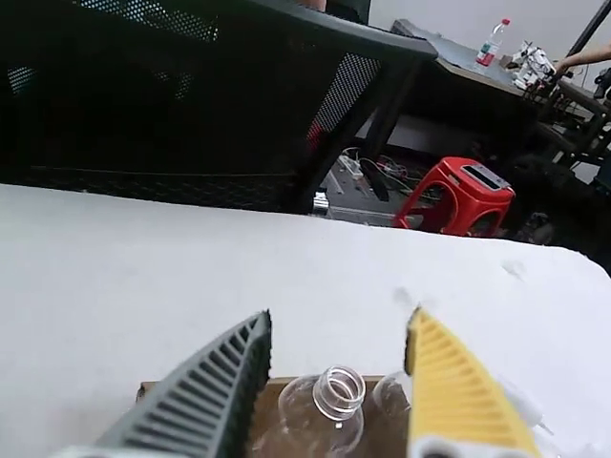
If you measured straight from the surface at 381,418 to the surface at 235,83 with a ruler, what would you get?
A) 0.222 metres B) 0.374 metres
B
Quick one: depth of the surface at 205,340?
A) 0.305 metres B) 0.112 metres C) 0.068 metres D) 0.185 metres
A
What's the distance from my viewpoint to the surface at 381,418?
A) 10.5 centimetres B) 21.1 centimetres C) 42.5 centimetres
B
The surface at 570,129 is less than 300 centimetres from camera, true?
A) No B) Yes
B
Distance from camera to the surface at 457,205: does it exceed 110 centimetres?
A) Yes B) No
A
